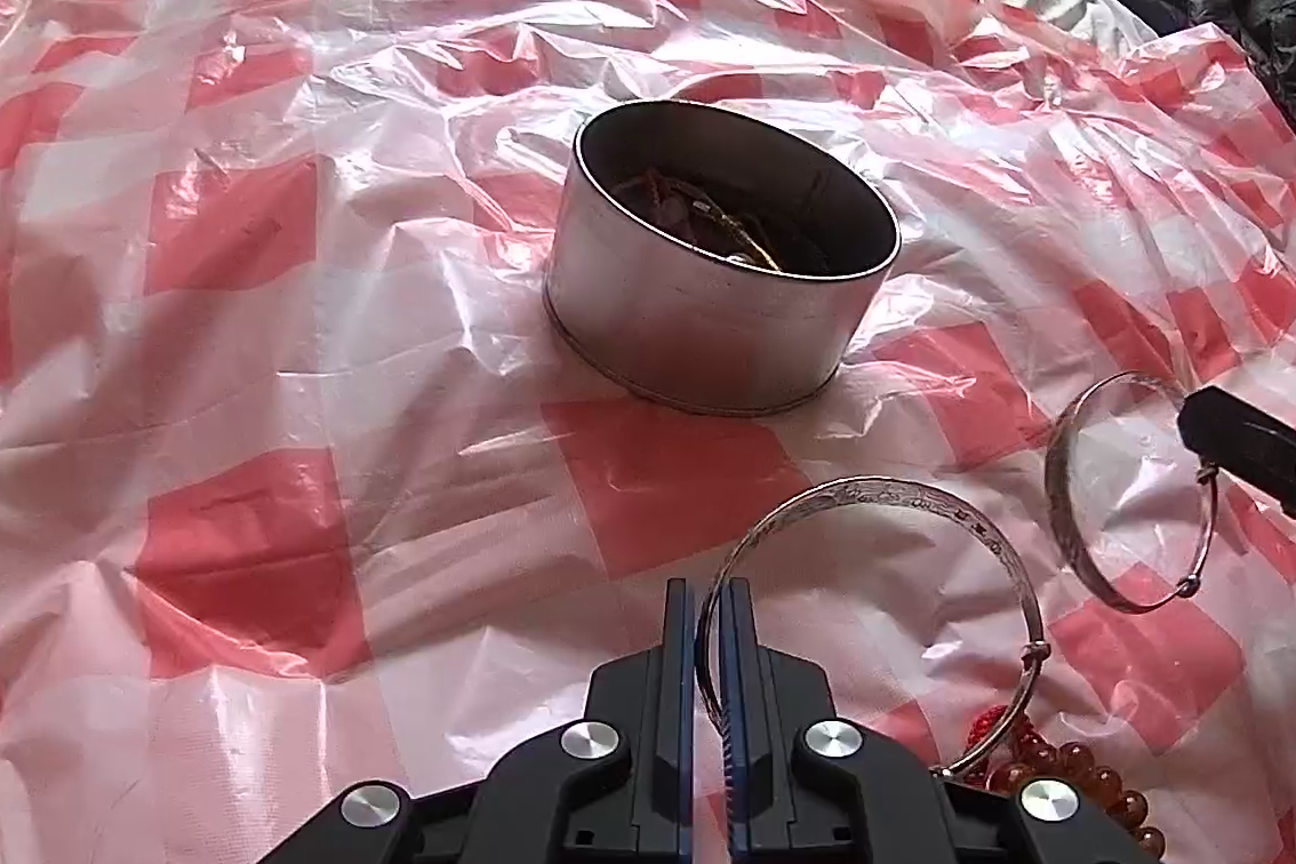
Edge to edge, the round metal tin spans 0.09 meters.
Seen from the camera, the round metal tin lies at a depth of 0.17 meters.
